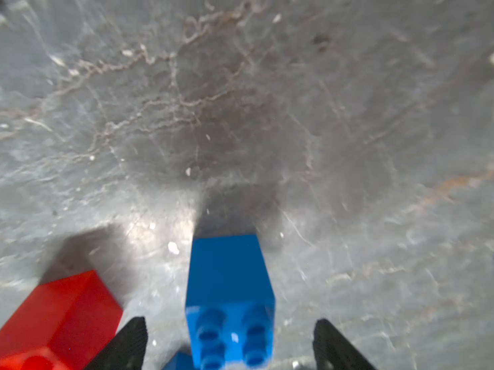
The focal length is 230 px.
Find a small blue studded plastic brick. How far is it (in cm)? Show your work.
Pixel: (230, 305)
Opposite edges: (185, 308), (275, 302)
Apparent size = sqrt((275 - 185)^2 + (308 - 302)^2) = 90 px
Physical size: about 3.1 cm
Depth = focal length * physical size / apparent size = 230 * 3.1 / 90 = 7.9 cm
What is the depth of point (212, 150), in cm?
9.3
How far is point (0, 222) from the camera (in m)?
0.099
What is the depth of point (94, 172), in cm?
9.3
